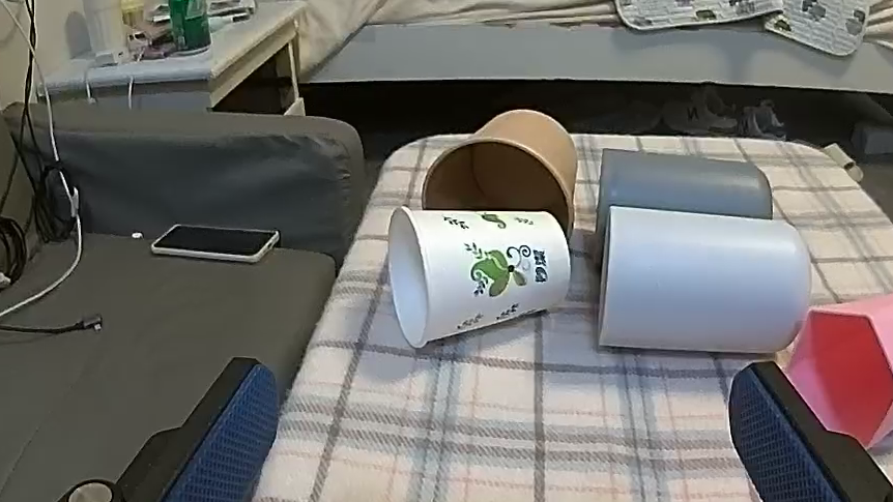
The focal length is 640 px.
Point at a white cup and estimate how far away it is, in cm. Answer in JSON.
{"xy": [459, 269], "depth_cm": 29.7}
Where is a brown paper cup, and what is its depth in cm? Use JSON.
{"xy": [516, 161], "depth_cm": 37.1}
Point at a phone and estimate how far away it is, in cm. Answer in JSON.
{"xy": [182, 240], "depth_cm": 75.5}
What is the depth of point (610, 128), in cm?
173.3
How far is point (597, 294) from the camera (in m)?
0.364
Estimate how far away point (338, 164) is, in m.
0.748
